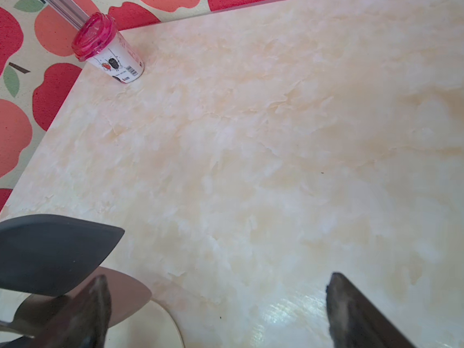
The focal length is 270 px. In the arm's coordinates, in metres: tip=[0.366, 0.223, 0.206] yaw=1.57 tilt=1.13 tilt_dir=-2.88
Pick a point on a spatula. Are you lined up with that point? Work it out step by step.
Spatula: at (34, 254)
Spot straight below the gripper: (325, 318)
Error right in the picture ≈ -0.147 m
Error up in the picture ≈ 0.029 m
Picture right, in the arm's axes = (cos(yaw), sin(yaw)) = (cos(1.57), sin(1.57)) = (0.001, 1.000)
Picture up, in the arm's axes = (-sin(yaw), cos(yaw)) = (-1.000, 0.001)
Move = error right × picture right + error up × picture up = -0.147 × (0.001, 1.000) + 0.029 × (-1.000, 0.001) = (-0.029, -0.147) m
Target = tip + move = (0.366, 0.223) + (-0.029, -0.147) = (0.337, 0.076) m
Length of the move = √((-0.029)² + (-0.147)²) = 0.150 m
Lined up (within 0.02 m)? 0.150 ≥ 0.02, so no
